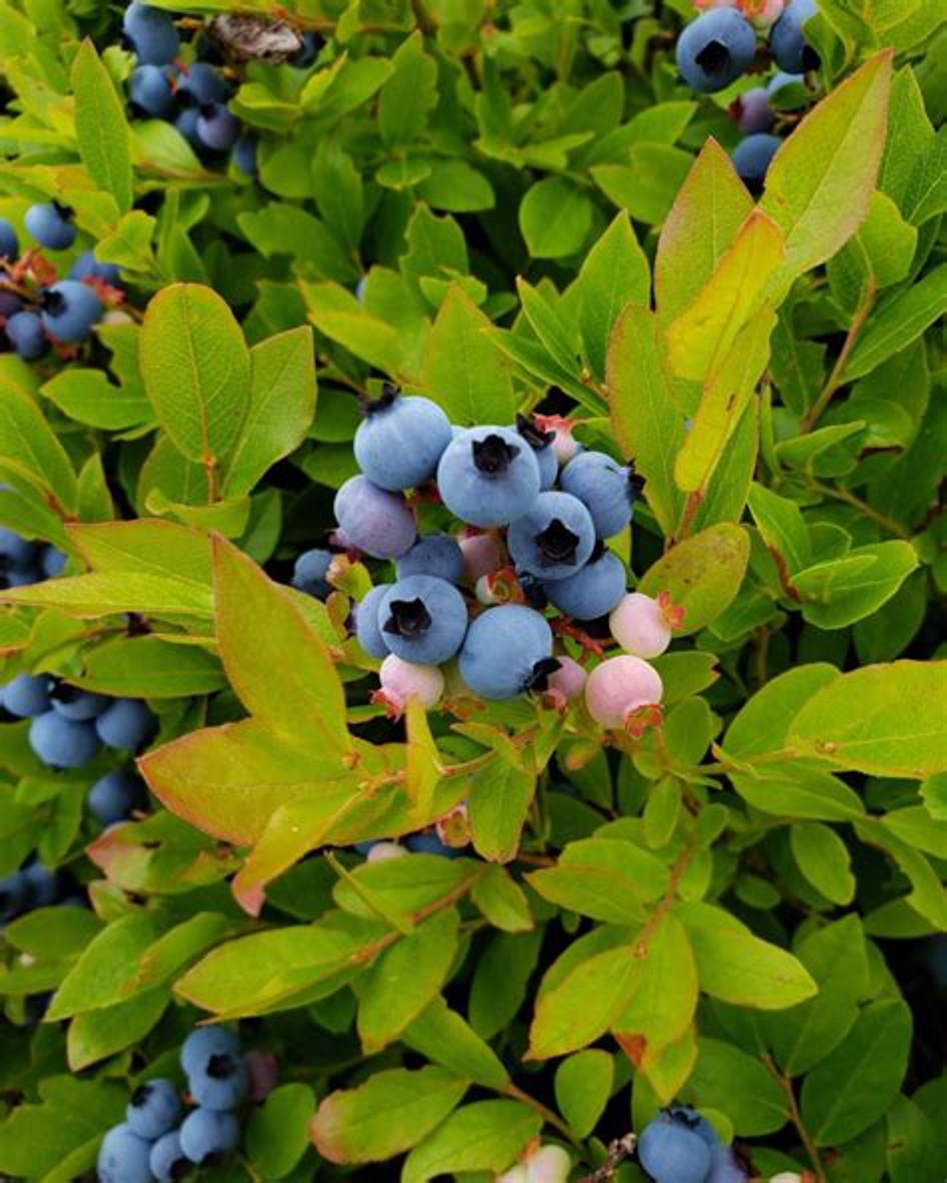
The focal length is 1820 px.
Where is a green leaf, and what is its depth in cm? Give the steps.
Position in the image: (646, 410)
Edges: (626, 308), (668, 534)
Size in pixels = sqrt((668 - 626)^2 + (534 - 308)^2) = 230 px
Real size ≈ 2.4 cm
Distance = focal length * real size / size in pixels = 1820 * 2.4 / 230 = 19.0 cm
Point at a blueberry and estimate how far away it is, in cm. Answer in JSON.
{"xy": [488, 476], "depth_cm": 17.0}
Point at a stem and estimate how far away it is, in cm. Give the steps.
Position in the image: (840, 360)
Edges: (804, 434), (874, 282)
Size in pixels = sqrt((874 - 804)^2 + (434 - 282)^2) = 167 px
Real size ≈ 2.1 cm
Distance = focal length * real size / size in pixels = 1820 * 2.1 / 167 = 22.9 cm
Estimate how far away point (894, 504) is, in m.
0.251
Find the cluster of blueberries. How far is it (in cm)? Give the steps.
Position in the image: (494, 564)
Edges: (354, 448), (658, 700)
Size in pixels = sqrt((658 - 354)^2 + (700 - 448)^2) = 395 px
Real size ≈ 3.9 cm
Distance = focal length * real size / size in pixels = 1820 * 3.9 / 395 = 18.0 cm
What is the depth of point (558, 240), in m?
0.274
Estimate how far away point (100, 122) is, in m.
0.240
